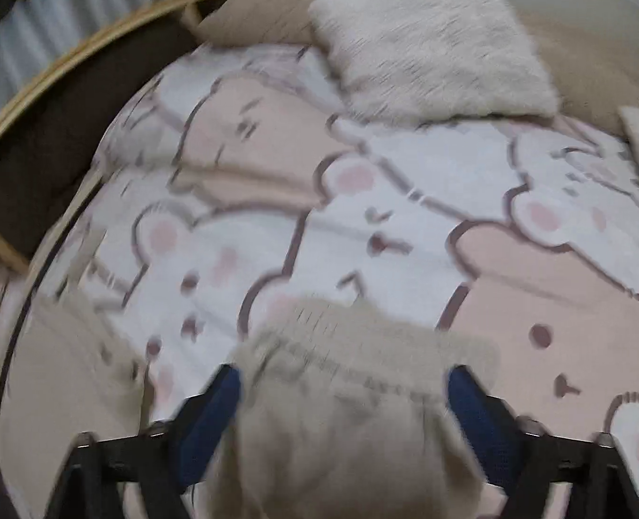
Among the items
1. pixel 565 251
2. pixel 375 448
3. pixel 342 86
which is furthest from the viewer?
pixel 342 86

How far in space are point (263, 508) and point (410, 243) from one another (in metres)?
0.269

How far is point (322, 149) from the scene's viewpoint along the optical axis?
372 millimetres

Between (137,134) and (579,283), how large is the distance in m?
0.718

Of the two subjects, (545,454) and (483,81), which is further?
(483,81)

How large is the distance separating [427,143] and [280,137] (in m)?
0.205

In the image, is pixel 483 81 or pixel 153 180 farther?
pixel 153 180

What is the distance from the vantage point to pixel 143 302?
0.308 metres

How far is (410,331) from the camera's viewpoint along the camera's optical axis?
22.8 centimetres

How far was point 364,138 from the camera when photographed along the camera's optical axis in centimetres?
38.2

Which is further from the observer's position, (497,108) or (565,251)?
(497,108)

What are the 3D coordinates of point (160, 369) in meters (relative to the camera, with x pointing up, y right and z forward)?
(-0.107, -0.166, 0.253)

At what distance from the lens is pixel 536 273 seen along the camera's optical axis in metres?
0.229

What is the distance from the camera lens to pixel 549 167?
0.309 metres

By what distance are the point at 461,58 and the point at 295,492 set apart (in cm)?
56.5

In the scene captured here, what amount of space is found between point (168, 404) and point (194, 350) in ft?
0.205

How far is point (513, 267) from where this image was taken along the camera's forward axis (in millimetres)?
239

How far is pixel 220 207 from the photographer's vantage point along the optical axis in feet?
1.202

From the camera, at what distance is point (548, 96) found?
33.5 centimetres

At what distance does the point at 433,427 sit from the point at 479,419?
110 mm

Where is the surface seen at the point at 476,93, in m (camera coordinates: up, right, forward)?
(0.272, 0.238, 0.358)

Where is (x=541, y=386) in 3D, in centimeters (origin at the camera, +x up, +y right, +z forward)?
(-10.1, 18.2, 17.1)

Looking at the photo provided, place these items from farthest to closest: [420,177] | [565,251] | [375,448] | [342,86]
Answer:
1. [342,86]
2. [420,177]
3. [565,251]
4. [375,448]
